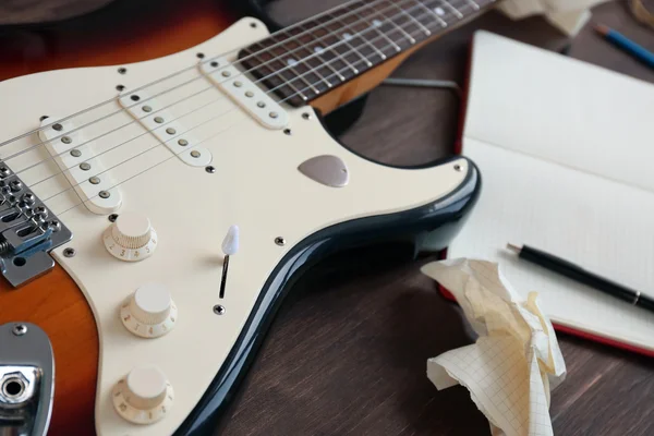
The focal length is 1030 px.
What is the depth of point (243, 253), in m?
0.563
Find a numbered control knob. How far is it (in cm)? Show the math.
Pixel: (143, 396)
Endpoints: (114, 408), (169, 384)
Apparent size = sqrt((169 - 114)**2 + (408 - 384)**2) = 60 px
True size ~ 2.8 cm
Distance from the camera = focal length * true size / apparent size = 1030 * 2.8 / 60 = 48.1 cm
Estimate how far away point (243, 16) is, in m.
0.709
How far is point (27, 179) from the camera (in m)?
0.556
